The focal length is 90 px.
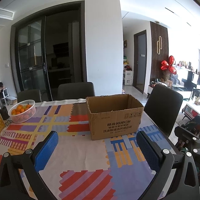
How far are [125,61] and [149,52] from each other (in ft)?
5.79

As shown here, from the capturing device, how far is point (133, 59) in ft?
10.87

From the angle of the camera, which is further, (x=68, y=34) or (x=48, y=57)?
(x=48, y=57)

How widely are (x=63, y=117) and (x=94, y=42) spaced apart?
1228 mm

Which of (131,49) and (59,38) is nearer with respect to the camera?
(59,38)

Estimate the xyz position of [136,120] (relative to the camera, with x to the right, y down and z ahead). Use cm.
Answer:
(16.4, 8.8, 39.0)

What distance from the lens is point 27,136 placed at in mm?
377

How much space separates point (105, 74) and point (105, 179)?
1.45 metres

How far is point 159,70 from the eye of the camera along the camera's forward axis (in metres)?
2.27

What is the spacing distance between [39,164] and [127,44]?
4542 millimetres

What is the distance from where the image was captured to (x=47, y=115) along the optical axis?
58.5 centimetres

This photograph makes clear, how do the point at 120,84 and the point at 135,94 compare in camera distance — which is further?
the point at 135,94

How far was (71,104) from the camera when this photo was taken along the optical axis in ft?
2.38

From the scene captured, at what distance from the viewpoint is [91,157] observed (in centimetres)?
31.6

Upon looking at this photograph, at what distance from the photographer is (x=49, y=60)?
1.71 m

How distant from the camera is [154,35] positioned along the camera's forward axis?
1.81m

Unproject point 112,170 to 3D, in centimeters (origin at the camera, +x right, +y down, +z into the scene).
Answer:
(4.6, 24.5, 26.4)
